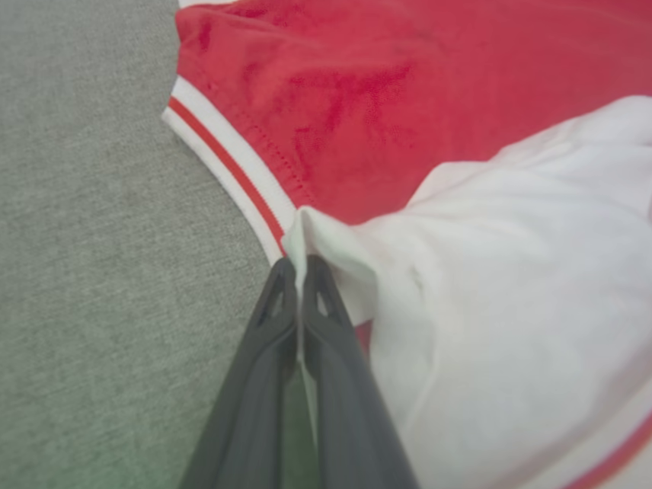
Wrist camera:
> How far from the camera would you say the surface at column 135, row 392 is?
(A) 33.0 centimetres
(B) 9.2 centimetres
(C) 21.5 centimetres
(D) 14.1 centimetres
(B) 9.2 centimetres
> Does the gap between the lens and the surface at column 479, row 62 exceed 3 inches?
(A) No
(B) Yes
(B) Yes
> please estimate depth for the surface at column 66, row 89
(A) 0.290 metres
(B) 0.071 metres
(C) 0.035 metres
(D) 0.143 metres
(D) 0.143 metres
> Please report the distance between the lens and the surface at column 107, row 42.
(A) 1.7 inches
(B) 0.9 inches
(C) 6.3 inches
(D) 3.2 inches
(C) 6.3 inches
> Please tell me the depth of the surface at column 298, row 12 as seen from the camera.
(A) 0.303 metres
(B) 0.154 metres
(B) 0.154 metres
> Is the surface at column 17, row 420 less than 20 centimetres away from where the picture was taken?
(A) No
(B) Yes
(B) Yes
